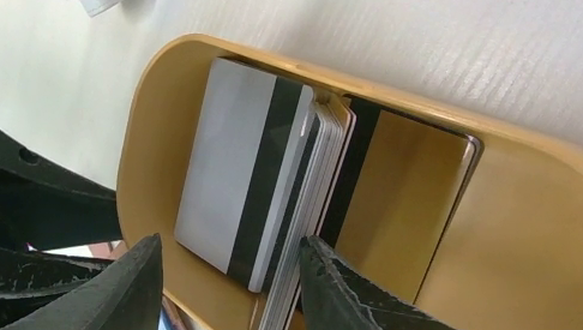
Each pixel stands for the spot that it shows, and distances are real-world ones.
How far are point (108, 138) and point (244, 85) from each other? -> 145 millimeters
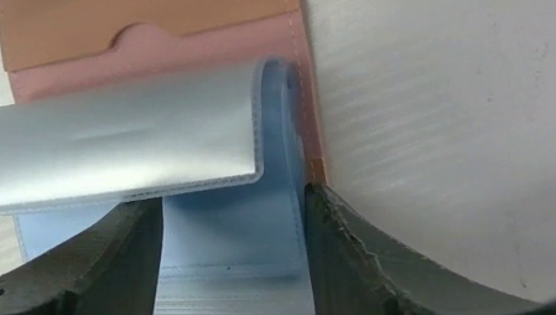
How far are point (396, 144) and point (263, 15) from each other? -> 54 millimeters
